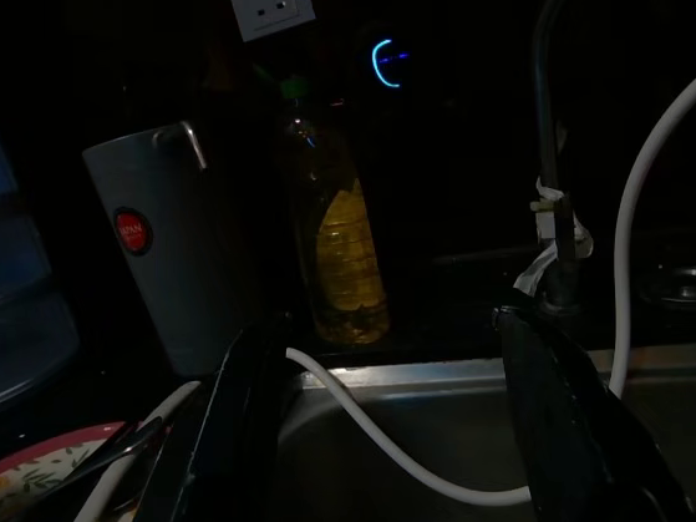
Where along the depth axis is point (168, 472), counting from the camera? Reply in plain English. 6.6 cm from the camera.
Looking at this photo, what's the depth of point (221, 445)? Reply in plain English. It's 6.7 cm away.
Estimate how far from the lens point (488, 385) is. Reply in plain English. Somewhere near 43.6 cm.
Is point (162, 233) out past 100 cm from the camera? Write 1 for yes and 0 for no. 0
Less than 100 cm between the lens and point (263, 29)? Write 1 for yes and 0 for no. 1
